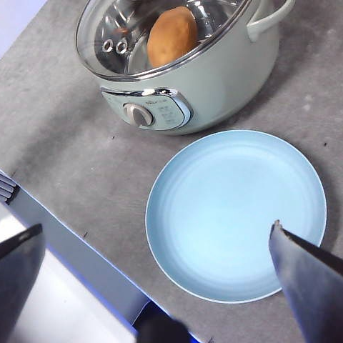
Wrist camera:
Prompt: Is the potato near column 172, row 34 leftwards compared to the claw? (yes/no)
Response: No

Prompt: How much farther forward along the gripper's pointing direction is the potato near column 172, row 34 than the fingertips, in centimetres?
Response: About 32.3 cm

